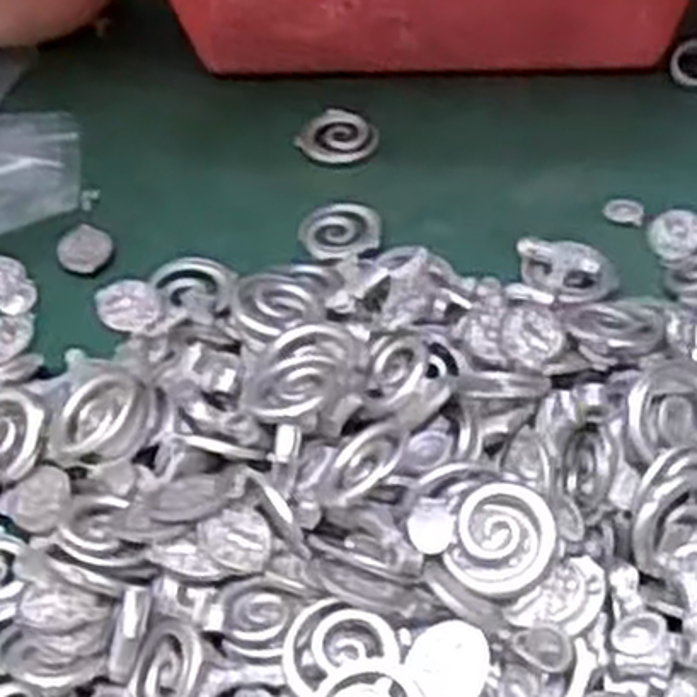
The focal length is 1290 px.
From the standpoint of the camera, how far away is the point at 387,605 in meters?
0.419

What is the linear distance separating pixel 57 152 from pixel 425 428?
29.4 cm

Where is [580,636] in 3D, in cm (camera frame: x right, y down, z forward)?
(7.6, 9.5, 42.0)

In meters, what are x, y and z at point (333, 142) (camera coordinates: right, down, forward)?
(-0.008, -0.102, 0.650)

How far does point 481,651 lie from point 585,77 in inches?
14.29

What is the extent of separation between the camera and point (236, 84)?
2.257 feet

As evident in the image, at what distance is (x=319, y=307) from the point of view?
0.524m

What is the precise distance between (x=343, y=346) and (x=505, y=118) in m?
0.222

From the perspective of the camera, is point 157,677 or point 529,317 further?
point 529,317

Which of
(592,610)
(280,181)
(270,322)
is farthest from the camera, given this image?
(280,181)

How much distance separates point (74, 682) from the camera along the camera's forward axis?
422 millimetres

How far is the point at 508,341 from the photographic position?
48.2 cm

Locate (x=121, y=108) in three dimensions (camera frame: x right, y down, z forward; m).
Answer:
(-0.119, -0.125, 0.683)

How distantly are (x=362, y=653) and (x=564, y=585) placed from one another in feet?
0.231

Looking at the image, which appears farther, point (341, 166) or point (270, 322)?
point (341, 166)

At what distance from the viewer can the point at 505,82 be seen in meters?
0.677

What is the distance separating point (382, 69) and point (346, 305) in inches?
8.10

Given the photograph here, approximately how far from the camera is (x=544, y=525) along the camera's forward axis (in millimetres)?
426

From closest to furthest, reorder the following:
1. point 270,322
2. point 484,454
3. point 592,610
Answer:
point 592,610, point 484,454, point 270,322

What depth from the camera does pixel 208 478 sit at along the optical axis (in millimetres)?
458

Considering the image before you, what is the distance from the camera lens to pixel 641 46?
66.3 centimetres

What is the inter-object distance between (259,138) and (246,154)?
0.012 metres

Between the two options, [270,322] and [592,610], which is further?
[270,322]
